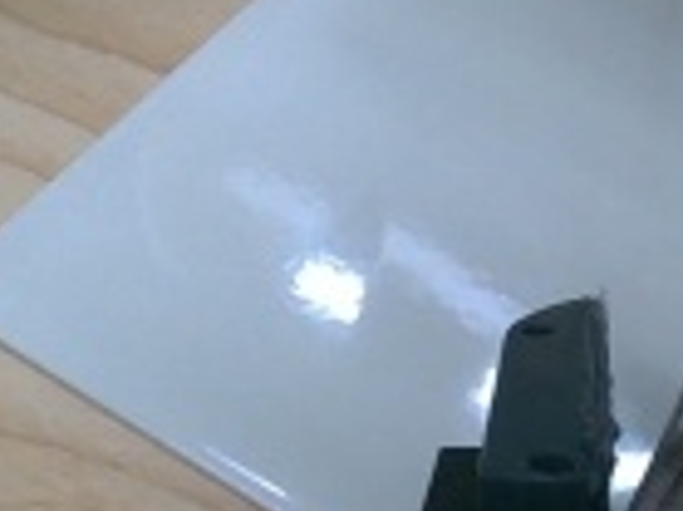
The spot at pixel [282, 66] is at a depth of 6 inches.
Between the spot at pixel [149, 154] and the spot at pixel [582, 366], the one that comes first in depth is the spot at pixel [582, 366].
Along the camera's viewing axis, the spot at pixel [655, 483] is 4 inches out.
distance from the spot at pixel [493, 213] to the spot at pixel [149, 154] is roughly 2 inches
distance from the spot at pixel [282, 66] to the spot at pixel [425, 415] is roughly 2 inches
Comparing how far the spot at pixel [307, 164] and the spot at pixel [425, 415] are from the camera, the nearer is the spot at pixel [425, 415].
